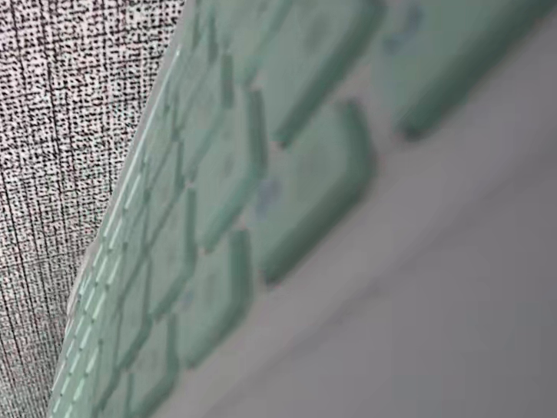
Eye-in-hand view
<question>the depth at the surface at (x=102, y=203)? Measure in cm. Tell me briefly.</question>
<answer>Along the camera's viewing axis, the surface at (x=102, y=203) is 31.9 cm out.</answer>
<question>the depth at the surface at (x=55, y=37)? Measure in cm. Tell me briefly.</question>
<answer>Along the camera's viewing axis, the surface at (x=55, y=37) is 23.3 cm out.</answer>
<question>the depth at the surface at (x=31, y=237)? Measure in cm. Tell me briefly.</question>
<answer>Along the camera's viewing axis, the surface at (x=31, y=237) is 30.6 cm out.</answer>
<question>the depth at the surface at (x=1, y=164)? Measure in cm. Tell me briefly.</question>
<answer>Along the camera's viewing axis, the surface at (x=1, y=164) is 25.9 cm out.</answer>
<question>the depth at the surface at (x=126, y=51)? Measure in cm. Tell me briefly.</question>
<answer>Along the camera's viewing axis, the surface at (x=126, y=51) is 26.1 cm out.</answer>
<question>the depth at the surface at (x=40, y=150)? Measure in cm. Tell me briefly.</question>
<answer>Along the camera's viewing axis, the surface at (x=40, y=150) is 26.8 cm out.</answer>
